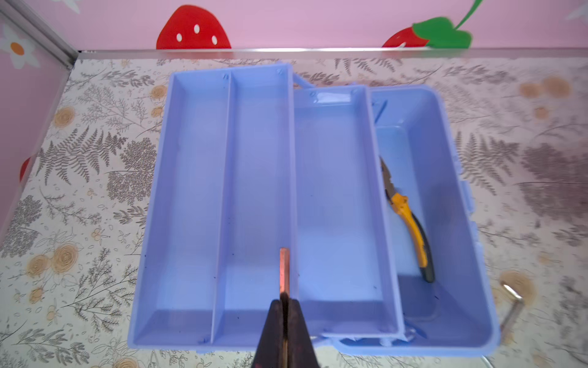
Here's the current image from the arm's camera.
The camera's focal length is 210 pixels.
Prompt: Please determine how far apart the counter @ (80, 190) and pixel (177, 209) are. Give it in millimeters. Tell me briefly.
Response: The distance from the counter @ (80, 190) to pixel (177, 209) is 272mm.

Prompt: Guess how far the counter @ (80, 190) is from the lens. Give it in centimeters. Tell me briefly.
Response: Looking through the camera, the counter @ (80, 190) is about 33.1cm away.

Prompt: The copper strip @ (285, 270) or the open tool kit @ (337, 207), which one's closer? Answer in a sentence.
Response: Between the open tool kit @ (337, 207) and the copper strip @ (285, 270), the one more in the foreground is the copper strip.

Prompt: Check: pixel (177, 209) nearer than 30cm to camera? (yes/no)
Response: yes

